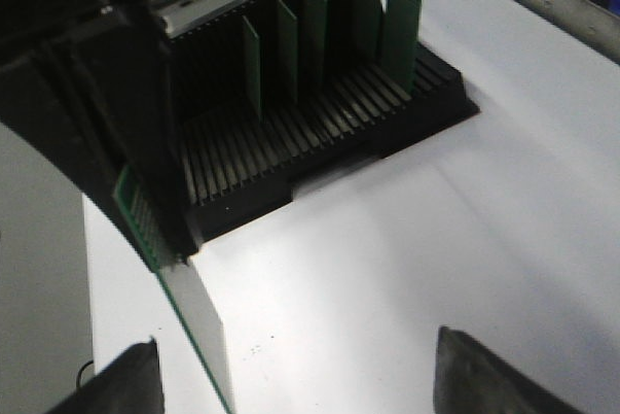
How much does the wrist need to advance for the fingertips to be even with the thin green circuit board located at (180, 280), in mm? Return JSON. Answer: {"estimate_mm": 46}
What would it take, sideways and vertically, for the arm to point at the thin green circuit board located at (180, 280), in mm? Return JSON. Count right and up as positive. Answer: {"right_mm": -37, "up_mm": 2}
